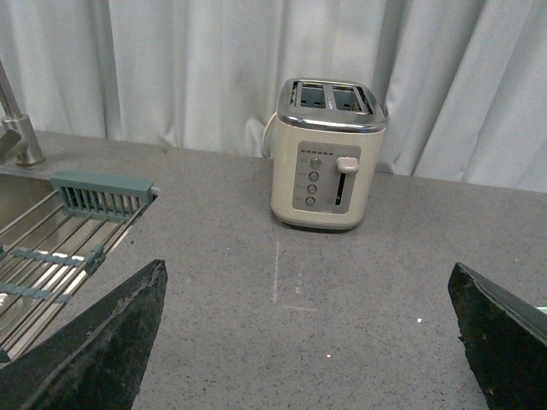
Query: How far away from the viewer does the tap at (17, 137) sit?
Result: It's 63.0 centimetres away.
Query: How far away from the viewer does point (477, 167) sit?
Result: It's 68.7 centimetres away.
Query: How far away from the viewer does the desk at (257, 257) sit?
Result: It's 48.1 centimetres away.
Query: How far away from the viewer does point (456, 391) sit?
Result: It's 33.6 centimetres away.
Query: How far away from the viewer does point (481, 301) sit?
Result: It's 8.4 centimetres away.
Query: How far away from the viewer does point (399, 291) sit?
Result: It's 44.2 centimetres away.
